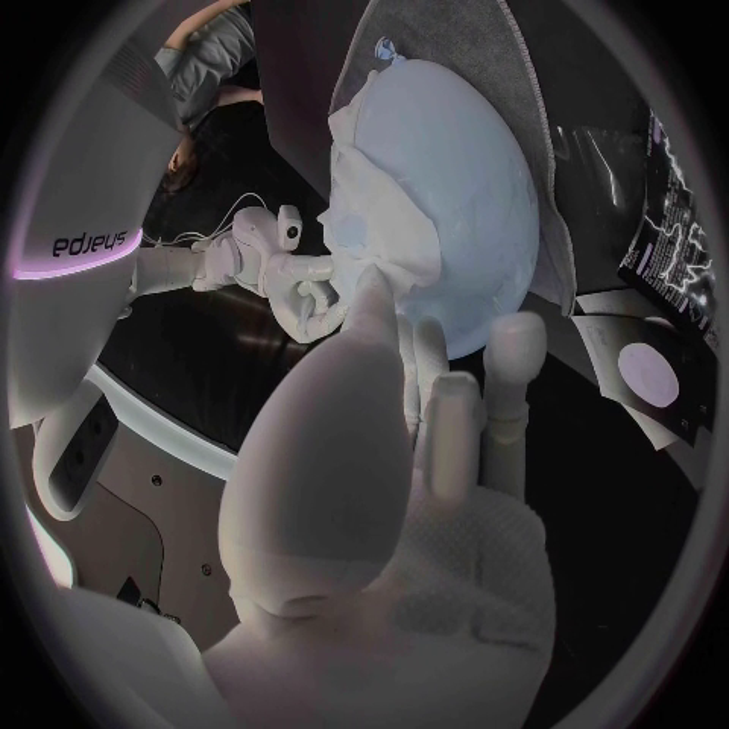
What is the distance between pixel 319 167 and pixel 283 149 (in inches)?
5.47

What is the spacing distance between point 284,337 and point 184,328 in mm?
674

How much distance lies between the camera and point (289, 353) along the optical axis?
133.4 cm

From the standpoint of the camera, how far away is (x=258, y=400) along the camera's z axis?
139.0cm

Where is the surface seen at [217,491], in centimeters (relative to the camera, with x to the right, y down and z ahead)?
(-114.1, 76.8, 119.9)

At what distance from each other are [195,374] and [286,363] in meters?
0.666

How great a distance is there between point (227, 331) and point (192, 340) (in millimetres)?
254

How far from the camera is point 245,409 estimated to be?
1378 millimetres

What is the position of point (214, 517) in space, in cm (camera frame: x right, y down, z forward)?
(-108.8, 86.6, 106.1)

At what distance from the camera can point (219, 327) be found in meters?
1.066

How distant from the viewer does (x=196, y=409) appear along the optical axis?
1.209 m

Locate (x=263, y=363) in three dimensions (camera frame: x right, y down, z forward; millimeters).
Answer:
(-711, -10, 1291)

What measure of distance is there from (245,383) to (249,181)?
3.378 feet

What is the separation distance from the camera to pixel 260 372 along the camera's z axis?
51.58 inches

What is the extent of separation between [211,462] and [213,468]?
0.044 metres

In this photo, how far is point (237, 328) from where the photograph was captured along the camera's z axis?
3.675 feet

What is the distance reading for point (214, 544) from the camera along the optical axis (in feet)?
3.084

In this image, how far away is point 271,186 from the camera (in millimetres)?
830
